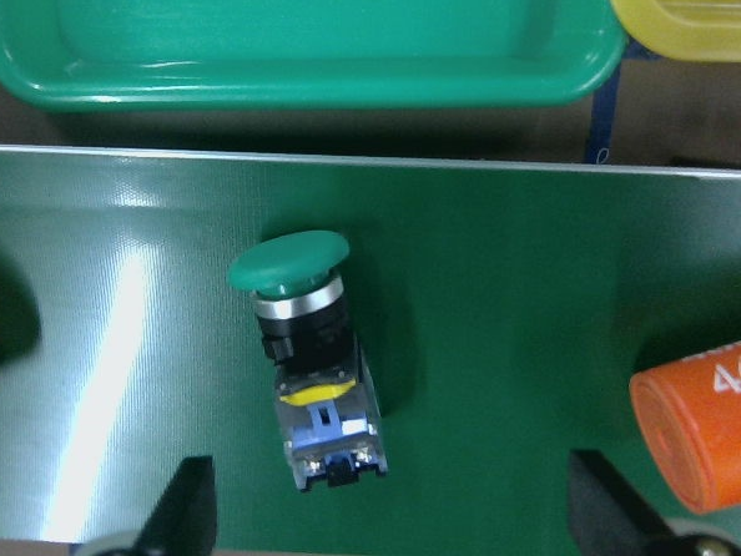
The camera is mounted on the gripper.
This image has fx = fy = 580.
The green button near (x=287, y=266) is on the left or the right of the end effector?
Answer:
Left.
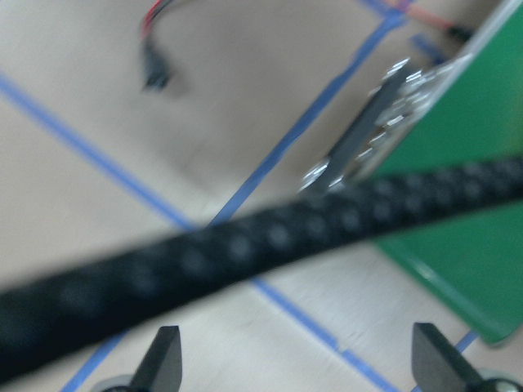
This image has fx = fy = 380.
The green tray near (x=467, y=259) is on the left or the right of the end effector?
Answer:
Right.
